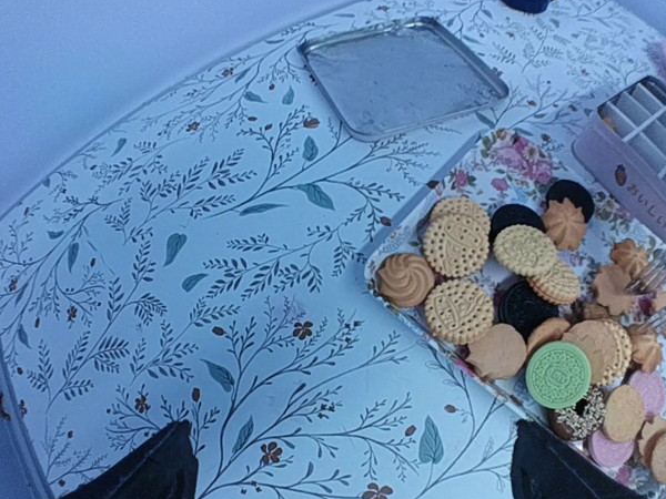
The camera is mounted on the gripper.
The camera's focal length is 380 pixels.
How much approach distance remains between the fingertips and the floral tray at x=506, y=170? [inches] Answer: Around 10.2 in to go.
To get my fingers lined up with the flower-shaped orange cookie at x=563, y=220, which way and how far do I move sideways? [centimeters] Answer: 16.9 cm to the right to line up with the flower-shaped orange cookie at x=563, y=220.
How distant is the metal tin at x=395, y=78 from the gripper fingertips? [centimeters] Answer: About 37.8 cm straight-line.
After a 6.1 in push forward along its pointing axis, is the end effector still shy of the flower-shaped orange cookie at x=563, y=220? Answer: yes
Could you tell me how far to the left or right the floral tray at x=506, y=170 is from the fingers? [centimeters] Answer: 13.9 cm to the right.
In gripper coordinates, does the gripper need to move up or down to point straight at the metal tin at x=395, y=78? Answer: To aim directly at the metal tin at x=395, y=78, the end effector must shift, in its own frame, up.
